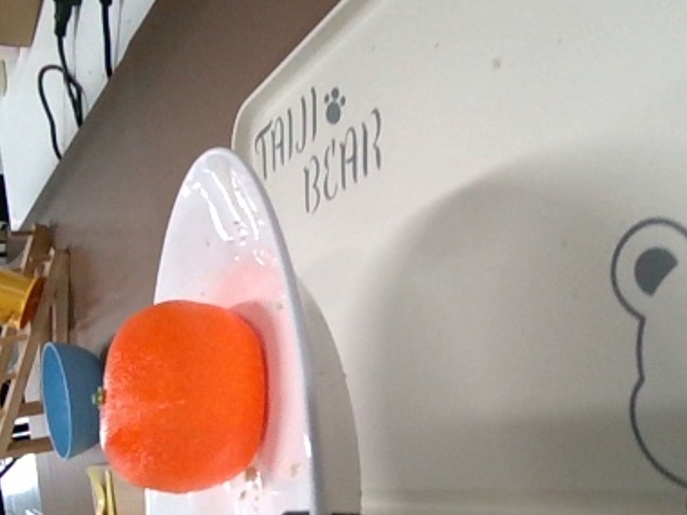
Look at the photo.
| distance camera to the tray at pixel (602, 138) | 9.6 inches |
| farther from lens, the spot at (503, 212) or the orange at pixel (183, 396) | the spot at (503, 212) |
| lens-to-spot at (228, 102) distance | 19.4 inches |
| the spot at (420, 284) camera distance | 12.9 inches |
| the spot at (546, 337) z-depth | 10.6 inches |
| the orange at pixel (183, 396) to the tray at pixel (602, 138) dist | 6.6 inches |
| depth diff the spot at (331, 163) - the spot at (615, 38) | 5.6 inches |
